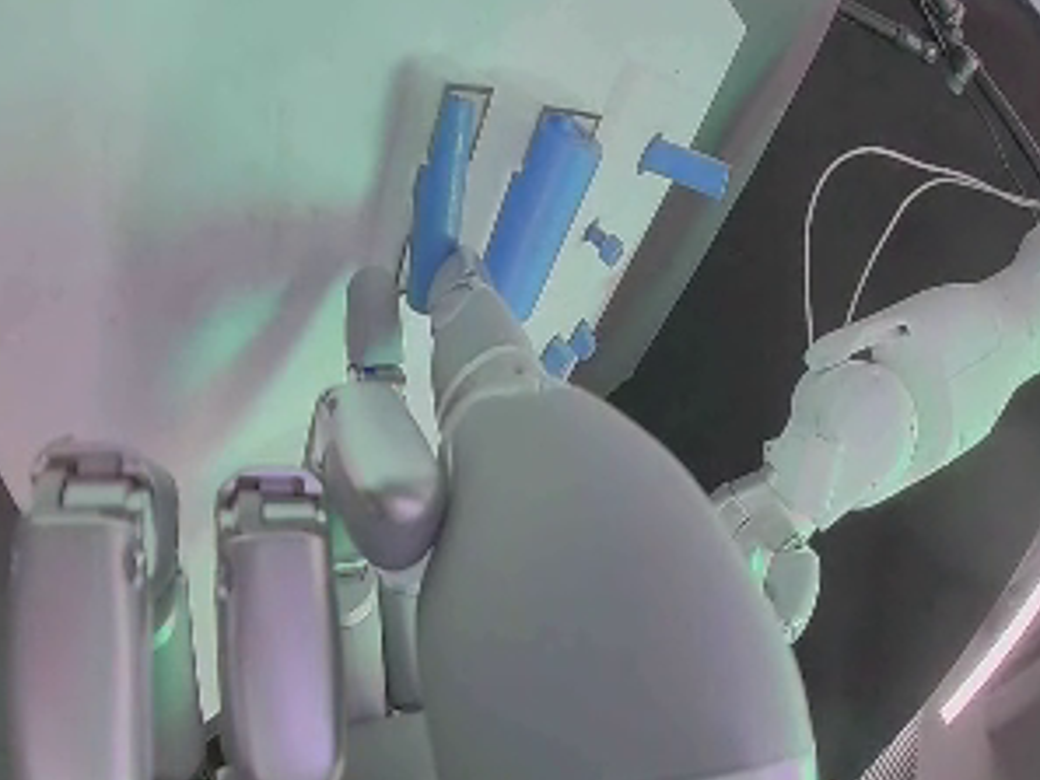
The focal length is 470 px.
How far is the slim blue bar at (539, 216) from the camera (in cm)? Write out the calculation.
Physical size ≈ 2.2 cm
Opposite edges: (505, 202), (570, 229)
Size in the image = √((570 - 505)² + (229 - 202)²) = 70 px
Depth = focal length × physical size / size in the image = 470 × 2.2 / 70 = 14.8 cm
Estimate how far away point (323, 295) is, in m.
0.14
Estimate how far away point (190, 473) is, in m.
0.14
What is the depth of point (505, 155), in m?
0.14
